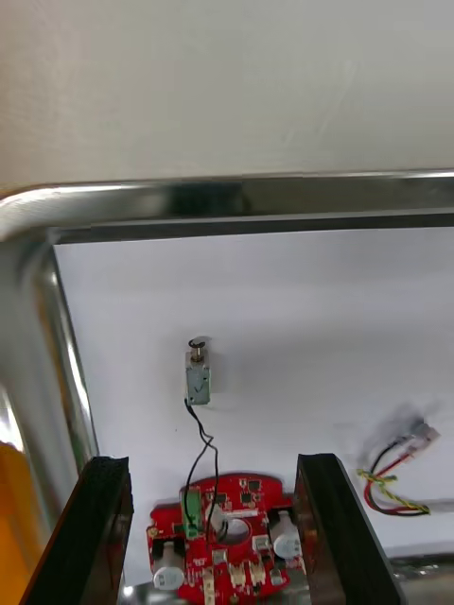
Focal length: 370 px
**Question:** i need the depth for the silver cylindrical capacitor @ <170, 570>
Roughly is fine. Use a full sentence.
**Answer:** The silver cylindrical capacitor @ <170, 570> sits 0.18 m from the camera.

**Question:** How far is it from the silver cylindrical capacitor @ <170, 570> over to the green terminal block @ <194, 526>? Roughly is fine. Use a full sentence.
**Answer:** The straight-line distance between the silver cylindrical capacitor @ <170, 570> and the green terminal block @ <194, 526> is 0.02 m.

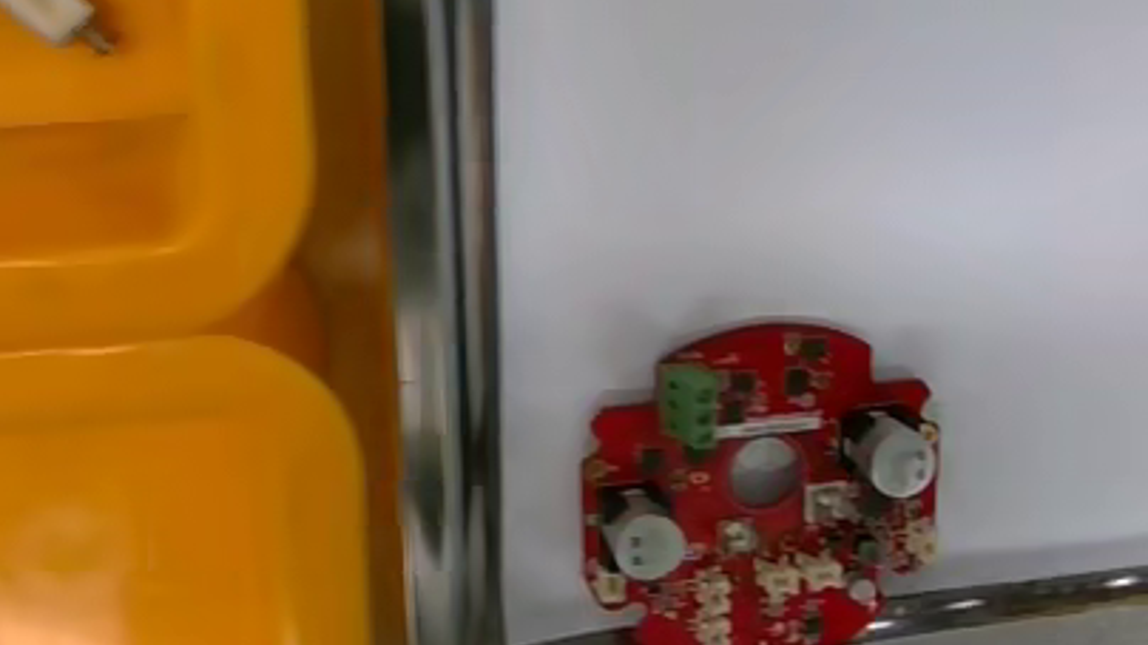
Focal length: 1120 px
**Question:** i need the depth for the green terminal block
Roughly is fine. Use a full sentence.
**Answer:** The green terminal block sits 0.25 m from the camera.

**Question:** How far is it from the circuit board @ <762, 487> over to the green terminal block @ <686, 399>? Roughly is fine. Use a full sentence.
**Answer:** The straight-line distance between the circuit board @ <762, 487> and the green terminal block @ <686, 399> is 0.04 m.

